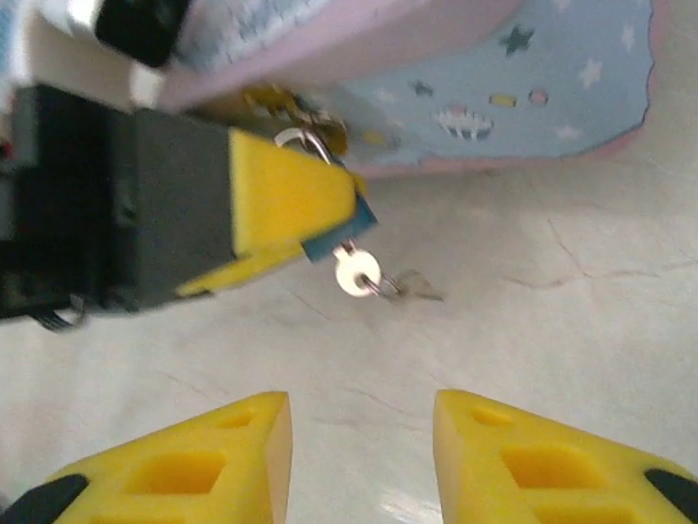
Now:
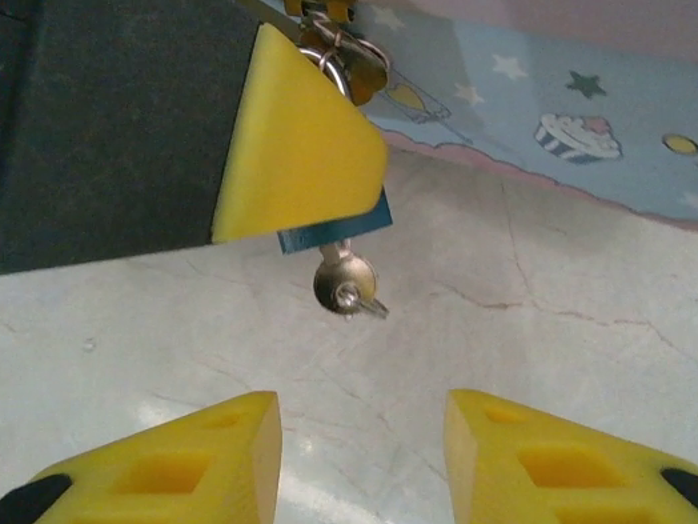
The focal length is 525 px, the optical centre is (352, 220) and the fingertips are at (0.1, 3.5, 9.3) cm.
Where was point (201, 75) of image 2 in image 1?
[211, 175]
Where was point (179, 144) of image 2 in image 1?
[207, 215]
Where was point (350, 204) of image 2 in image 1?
[331, 216]
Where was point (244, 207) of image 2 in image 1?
[249, 233]
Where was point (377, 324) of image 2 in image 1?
[460, 324]
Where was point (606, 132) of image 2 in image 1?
[465, 111]
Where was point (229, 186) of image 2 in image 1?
[236, 224]
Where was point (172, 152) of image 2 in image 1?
[204, 220]
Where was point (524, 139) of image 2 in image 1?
[444, 136]
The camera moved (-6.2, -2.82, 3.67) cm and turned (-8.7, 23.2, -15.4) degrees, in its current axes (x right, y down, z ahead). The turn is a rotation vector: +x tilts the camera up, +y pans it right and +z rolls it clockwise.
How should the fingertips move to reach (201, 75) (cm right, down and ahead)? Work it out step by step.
Same point in image 1: (211, 175)
Lens distortion: small
Without the rotation = (211, 175) rotated by (8.7, -23.2, 15.4) degrees = (-33, -7)
Shift in x = -33 - 201 = -234 px
Pixels from centre = -33 - 352 = -385 px
Depth = (focal length · move right - pixels from centre · move ahead) / shift = (525 · (-6.2) - (-385) · 3.67) / (-234) = (-3255 - (-1412.95)) / (-234) = -1842.05 / (-234) = 7.9 cm
Right of the camera = (x - centre x) · depth / focal length = (201 - 352) · 7.9 / 525 = -2.3 cm
Down from the camera = (y - centre y) · depth / focal length = (75 - 220) · 7.9 / 525 = -2.2 cm
From the fingertips = (right, down, depth) - fingertips = (-2.3, -2.2, 7.9) - (0.1, 3.5, 9.3) = (-2.4, -5.7, -1.4) cm
Would the fingertips close on that exact spot? no
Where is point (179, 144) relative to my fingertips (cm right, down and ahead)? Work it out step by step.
Same point in image 1: (207, 215)
Lens distortion: small
Without the rotation = (207, 215) rotated by (8.7, -23.2, 15.4) degrees = (-50, 41)
Shift in x = -50 - 179 = -229 px
Pixels from centre = -50 - 352 = -402 px
Depth = (focal length · move right - pixels from centre · move ahead) / shift = (525 · (-6.2) - (-402) · 3.67) / (-229) = (-3255 - (-1475.34)) / (-229) = -1779.66 / (-229) = 7.8 cm
Right of the camera = (x - centre x) · depth / focal length = (179 - 352) · 7.8 / 525 = -2.6 cm
Down from the camera = (y - centre y) · depth / focal length = (144 - 220) · 7.8 / 525 = -1.1 cm
From the fingertips = (right, down, depth) - fingertips = (-2.6, -1.1, 7.8) - (0.1, 3.5, 9.3) = (-2.7, -4.6, -1.5) cm
Would the fingertips close on that exact spot? no
